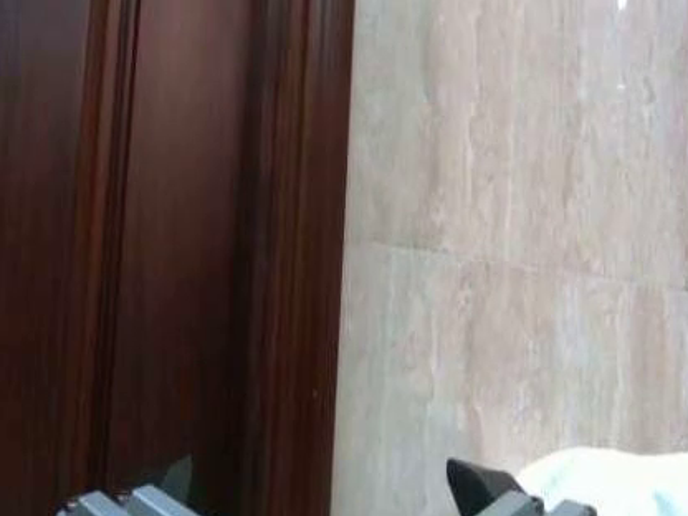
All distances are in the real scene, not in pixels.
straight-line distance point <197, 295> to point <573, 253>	0.378 m
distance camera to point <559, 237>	0.561 m
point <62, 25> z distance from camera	0.502 m
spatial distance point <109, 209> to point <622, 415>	0.537 m
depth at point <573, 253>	0.565 m
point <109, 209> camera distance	0.505 m
